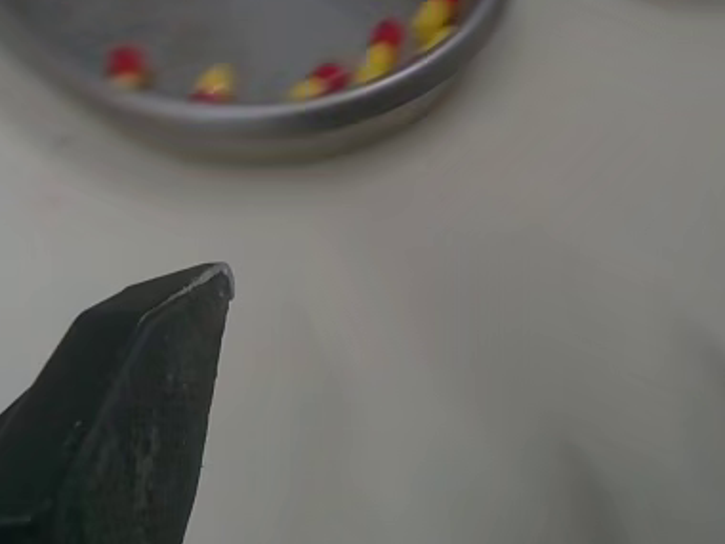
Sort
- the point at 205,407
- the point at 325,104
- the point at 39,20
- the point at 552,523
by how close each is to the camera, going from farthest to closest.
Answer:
1. the point at 39,20
2. the point at 325,104
3. the point at 552,523
4. the point at 205,407

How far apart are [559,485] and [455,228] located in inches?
2.22

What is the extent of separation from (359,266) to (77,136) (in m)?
0.071

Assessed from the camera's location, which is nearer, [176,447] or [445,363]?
[176,447]

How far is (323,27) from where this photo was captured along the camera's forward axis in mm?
184

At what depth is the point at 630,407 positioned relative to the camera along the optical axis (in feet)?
0.461

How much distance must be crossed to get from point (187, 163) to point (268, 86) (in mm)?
26

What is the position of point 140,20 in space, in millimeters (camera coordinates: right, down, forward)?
(-54, -62, 185)

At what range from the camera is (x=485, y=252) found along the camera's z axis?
15.9 centimetres

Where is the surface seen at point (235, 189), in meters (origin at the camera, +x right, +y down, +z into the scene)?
(-0.027, -0.018, 0.166)

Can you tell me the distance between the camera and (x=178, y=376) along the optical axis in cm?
8.4

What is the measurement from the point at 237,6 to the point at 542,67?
0.078 metres

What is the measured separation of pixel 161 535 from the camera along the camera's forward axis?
3.06 inches

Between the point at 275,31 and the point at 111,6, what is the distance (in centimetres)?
4.1

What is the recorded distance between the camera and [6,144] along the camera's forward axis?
0.561 ft

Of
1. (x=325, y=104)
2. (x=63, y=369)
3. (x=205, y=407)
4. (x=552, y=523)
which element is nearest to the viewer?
(x=63, y=369)

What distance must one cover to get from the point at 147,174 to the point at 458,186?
0.223 ft

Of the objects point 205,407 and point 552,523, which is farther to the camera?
point 552,523

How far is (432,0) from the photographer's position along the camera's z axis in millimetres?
186

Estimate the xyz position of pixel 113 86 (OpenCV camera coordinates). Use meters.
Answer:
(-0.053, -0.040, 0.163)

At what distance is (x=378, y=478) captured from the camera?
137mm

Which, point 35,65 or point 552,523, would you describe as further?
point 35,65

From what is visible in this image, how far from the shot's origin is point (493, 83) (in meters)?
0.179
